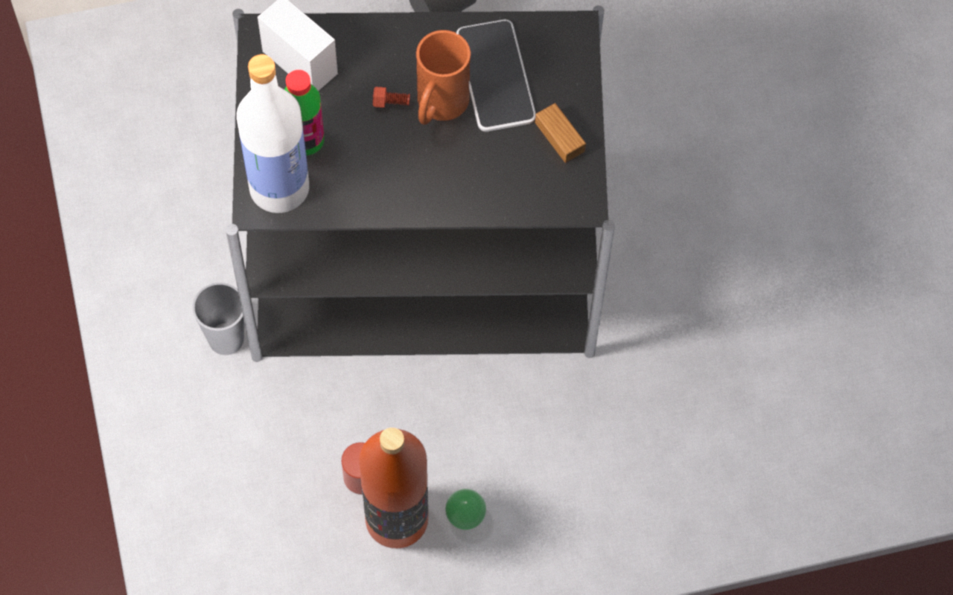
Q1. the camera and the box at (298,42) less than 2 m apart? (Y/N)
A1. N.

Q2. depth of the spot at pixel (114,338)
Answer in a sentence.
A2. Looking through the camera, the spot at pixel (114,338) is about 3.18 m away.

Q3. How far off is the mug at (442,76) from whoever took this picture? Answer in a sentence.
A3. The camera sees the mug at (442,76) at a depth of 2.77 m.

Q4. From the camera, how far is the ball at (465,509)? Answer in a sentence.
A4. The ball at (465,509) appears at a camera distance of 3.03 m.

